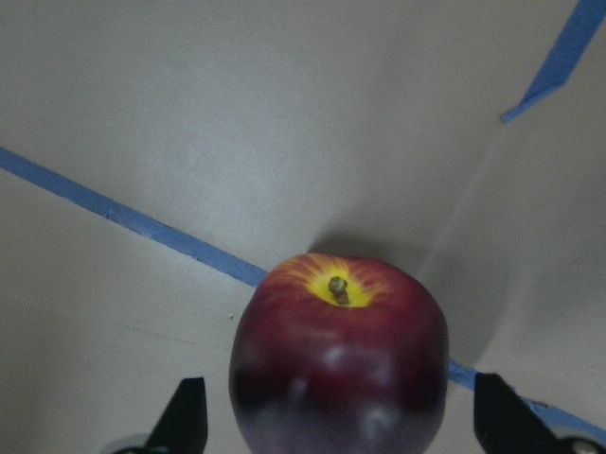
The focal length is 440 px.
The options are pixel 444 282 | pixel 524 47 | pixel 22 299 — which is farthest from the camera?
pixel 22 299

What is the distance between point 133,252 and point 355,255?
10.2 cm

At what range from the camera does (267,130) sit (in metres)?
0.173

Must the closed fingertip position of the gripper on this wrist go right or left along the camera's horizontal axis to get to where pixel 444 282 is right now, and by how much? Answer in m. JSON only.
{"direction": "right", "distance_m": 0.044}

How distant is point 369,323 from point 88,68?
15.0cm

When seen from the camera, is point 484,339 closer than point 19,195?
Yes

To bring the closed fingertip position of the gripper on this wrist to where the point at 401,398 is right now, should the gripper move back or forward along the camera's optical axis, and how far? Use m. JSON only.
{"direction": "back", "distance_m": 0.031}

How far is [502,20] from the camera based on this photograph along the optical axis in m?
0.146

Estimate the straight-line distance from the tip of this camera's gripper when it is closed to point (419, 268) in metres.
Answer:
0.056

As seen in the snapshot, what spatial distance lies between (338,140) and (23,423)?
244mm

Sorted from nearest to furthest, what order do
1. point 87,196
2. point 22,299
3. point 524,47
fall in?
point 524,47
point 87,196
point 22,299

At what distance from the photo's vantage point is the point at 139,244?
0.200 meters

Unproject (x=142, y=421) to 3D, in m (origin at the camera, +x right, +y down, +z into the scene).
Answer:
(-0.086, 0.103, 0.233)

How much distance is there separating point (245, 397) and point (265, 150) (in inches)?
3.62

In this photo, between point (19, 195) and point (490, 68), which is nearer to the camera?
point (490, 68)

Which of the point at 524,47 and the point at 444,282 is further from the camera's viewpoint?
the point at 444,282

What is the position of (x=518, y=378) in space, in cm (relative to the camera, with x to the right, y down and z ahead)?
(8.9, 6.4, 18.4)

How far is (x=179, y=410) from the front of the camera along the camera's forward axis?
0.403 feet

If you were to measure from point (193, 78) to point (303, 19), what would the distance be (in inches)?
1.89

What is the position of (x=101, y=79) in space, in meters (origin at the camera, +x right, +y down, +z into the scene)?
(-0.083, -0.060, 0.180)

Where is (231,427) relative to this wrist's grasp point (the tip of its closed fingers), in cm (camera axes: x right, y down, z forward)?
(-4.9, 4.3, 6.2)

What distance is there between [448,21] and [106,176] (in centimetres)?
15.0

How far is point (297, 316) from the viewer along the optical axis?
0.136 m

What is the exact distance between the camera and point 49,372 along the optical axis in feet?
0.772

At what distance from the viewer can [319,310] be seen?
5.36 inches

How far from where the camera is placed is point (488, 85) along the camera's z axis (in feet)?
0.502

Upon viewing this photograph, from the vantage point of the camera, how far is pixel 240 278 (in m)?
0.195
